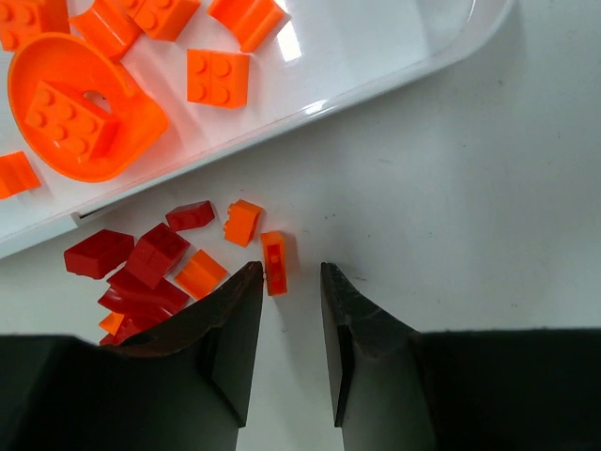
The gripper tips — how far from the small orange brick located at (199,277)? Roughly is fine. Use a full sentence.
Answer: The gap from the gripper tips to the small orange brick located at (199,277) is around 4cm.
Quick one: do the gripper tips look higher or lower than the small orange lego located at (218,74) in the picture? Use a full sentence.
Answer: The gripper tips are lower in the picture.
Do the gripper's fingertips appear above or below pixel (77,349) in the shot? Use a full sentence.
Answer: In the shot, the gripper's fingertips are above pixel (77,349).
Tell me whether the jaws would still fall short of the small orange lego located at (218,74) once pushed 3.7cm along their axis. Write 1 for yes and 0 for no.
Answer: 0
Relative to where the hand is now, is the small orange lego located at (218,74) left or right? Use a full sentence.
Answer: The small orange lego located at (218,74) lies to the gripper's left.
